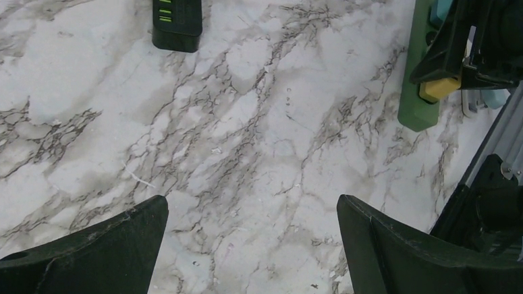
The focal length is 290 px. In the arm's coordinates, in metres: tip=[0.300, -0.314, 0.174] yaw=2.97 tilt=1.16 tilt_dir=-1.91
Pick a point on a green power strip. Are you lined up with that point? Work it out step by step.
Green power strip: at (419, 112)
Where the gripper would land if it went straight down: (202, 222)
Offset right in the image ≈ 0.282 m
Offset up in the image ≈ 0.152 m
Image right, in the arm's axes = (cos(yaw), sin(yaw)) = (cos(2.97), sin(2.97)) = (-0.985, 0.171)
Image up, in the arm's axes = (-sin(yaw), cos(yaw)) = (-0.171, -0.985)
Move = offset right × image right + offset up × image up = 0.282 × (-0.985, 0.171) + 0.152 × (-0.171, -0.985) = (-0.304, -0.101) m
Goal = tip + move = (0.300, -0.314) + (-0.304, -0.101) = (-0.004, -0.415) m
Length of the move = √((-0.304)² + (-0.101)²) = 0.320 m
Lined up (within 0.02 m)? 0.320 ≥ 0.02, so no
